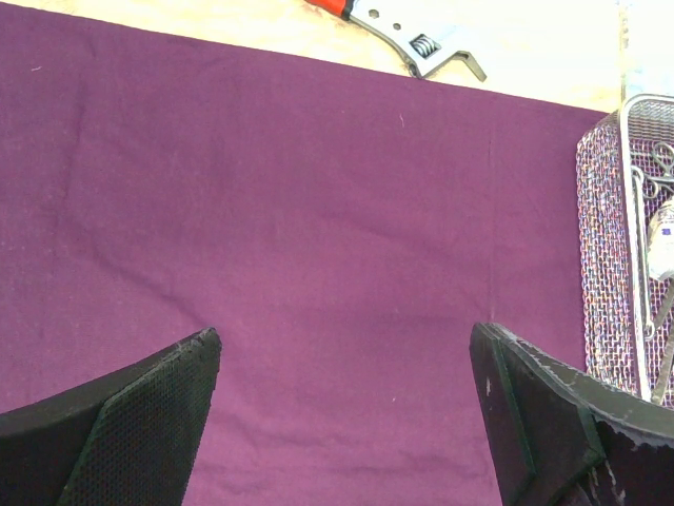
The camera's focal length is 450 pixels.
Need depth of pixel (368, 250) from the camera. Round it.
~34 centimetres
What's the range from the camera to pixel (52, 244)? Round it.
~31 centimetres
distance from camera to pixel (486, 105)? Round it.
~37 centimetres
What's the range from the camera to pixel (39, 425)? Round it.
~7 centimetres
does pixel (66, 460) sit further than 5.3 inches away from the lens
no
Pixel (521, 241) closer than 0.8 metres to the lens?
yes
